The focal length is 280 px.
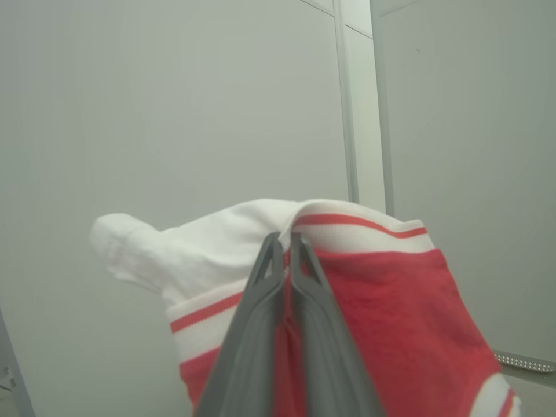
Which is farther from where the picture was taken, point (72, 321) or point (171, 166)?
point (171, 166)

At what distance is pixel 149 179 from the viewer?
1.851 ft

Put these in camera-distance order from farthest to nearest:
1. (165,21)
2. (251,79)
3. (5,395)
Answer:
(251,79), (165,21), (5,395)

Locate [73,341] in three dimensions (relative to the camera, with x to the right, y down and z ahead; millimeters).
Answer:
(-345, 224, 471)

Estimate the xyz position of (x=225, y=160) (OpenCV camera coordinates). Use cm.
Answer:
(-12.4, -11.4, 68.4)

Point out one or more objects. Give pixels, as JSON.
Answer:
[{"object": "garment", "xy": [383, 313]}]

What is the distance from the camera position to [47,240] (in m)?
0.452

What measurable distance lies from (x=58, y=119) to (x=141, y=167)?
0.470ft

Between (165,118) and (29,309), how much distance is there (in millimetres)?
402

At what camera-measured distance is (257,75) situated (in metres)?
0.725

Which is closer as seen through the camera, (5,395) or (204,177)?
(5,395)

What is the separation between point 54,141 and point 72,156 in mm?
33

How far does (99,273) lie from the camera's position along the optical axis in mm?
500

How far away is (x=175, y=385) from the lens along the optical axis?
59.0 centimetres

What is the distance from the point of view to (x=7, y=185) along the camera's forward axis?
419 millimetres

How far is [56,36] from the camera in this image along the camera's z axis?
0.459 m

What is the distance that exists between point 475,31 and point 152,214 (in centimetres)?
88.5

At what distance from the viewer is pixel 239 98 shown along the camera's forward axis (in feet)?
2.270
